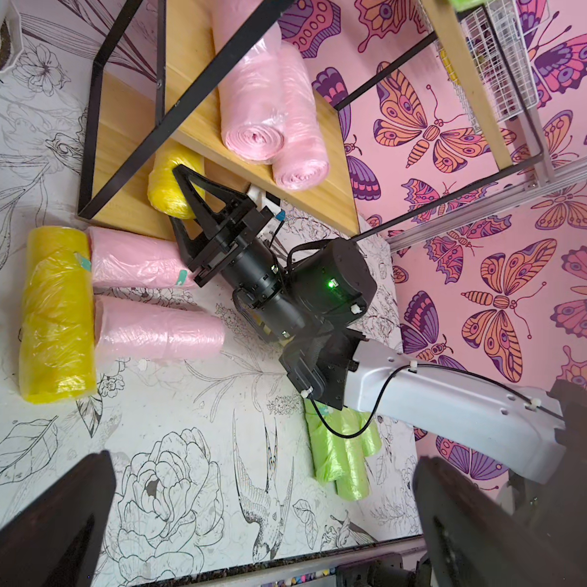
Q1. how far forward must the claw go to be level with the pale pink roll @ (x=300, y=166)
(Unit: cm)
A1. 25.3cm in the pointing direction.

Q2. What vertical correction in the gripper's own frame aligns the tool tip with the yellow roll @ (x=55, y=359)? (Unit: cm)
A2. For the arm to point straight at the yellow roll @ (x=55, y=359), its up/down shift in the gripper frame is 7.6cm down.

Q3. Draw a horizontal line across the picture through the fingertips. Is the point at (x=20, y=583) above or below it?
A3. The point at (x=20, y=583) appears below the fingertips in the picture.

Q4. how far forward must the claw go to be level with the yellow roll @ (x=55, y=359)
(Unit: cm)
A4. 14.5cm in the pointing direction.

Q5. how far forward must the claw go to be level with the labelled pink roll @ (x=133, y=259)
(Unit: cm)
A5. 25.1cm in the pointing direction.

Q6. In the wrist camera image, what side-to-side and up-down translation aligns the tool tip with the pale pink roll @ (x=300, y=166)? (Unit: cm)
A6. 3.0cm to the right and 4.5cm up to line up with the pale pink roll @ (x=300, y=166).

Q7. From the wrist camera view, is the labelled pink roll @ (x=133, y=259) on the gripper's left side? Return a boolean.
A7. True

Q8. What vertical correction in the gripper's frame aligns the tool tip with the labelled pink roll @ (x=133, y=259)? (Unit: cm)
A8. The up/down move of the end effector in its own frame that lines it up with the labelled pink roll @ (x=133, y=259) is 4.0cm down.

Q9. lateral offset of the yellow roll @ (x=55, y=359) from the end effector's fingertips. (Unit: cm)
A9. Looks like 16.6cm to the left.

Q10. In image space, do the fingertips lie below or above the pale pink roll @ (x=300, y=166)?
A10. The fingertips appear below the pale pink roll @ (x=300, y=166) in the photo.

